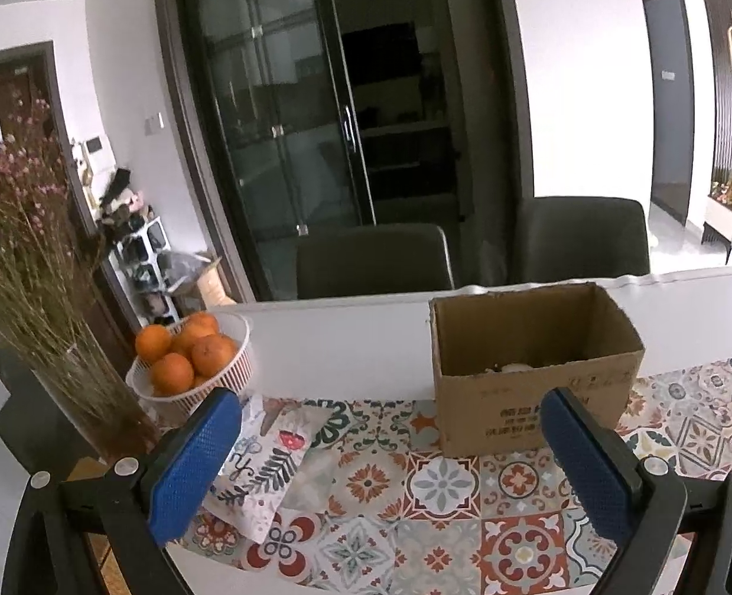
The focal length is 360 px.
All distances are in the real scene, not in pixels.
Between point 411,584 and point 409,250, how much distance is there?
64.7 centimetres

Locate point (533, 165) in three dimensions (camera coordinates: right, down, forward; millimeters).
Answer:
(677, -540, 1300)

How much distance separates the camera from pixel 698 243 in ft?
6.263

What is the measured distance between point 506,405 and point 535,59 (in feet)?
4.427

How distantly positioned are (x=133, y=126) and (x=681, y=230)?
3.919 meters

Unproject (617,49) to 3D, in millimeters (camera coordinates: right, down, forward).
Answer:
(994, -1002, 939)

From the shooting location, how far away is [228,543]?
35.9 cm

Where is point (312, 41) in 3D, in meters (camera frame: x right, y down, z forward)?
(-0.249, -1.095, 1.272)

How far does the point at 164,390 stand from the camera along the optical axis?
50.0cm

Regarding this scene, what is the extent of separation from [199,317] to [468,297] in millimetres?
521

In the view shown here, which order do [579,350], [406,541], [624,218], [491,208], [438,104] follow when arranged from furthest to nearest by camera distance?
[491,208]
[438,104]
[624,218]
[579,350]
[406,541]

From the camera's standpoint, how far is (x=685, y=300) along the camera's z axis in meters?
0.528

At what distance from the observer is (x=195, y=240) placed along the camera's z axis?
1803 mm

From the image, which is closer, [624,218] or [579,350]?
[579,350]

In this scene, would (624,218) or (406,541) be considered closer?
(406,541)

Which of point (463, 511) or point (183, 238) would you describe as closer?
point (463, 511)

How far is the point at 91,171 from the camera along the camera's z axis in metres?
1.483

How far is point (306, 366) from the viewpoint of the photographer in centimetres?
63.3

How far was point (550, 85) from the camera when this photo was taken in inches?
43.76

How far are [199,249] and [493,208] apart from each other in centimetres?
155.0

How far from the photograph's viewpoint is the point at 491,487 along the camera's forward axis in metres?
0.371

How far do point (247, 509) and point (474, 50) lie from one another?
5.651 ft

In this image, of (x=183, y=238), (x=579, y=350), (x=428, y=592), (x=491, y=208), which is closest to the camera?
(x=428, y=592)
